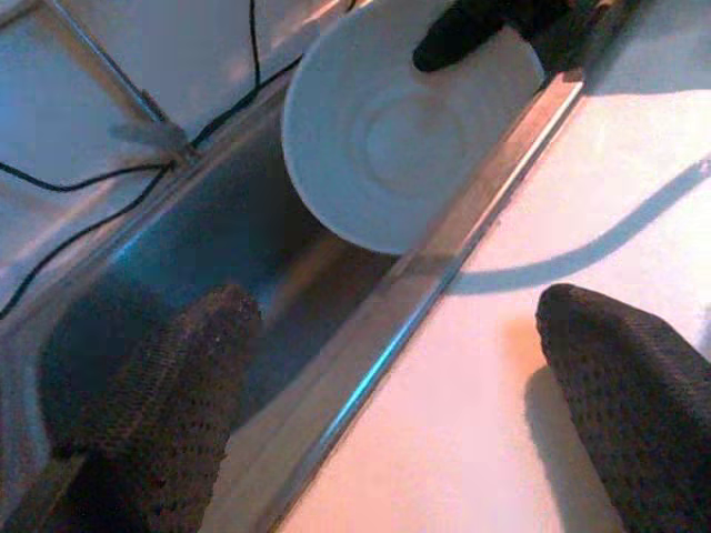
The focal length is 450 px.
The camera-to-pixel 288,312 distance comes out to 19.6 inches.
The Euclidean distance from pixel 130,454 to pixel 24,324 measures 17.0 inches.
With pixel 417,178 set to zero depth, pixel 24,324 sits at 2.6 inches.
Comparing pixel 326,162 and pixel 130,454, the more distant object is pixel 326,162.
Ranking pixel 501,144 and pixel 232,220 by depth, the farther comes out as pixel 232,220.
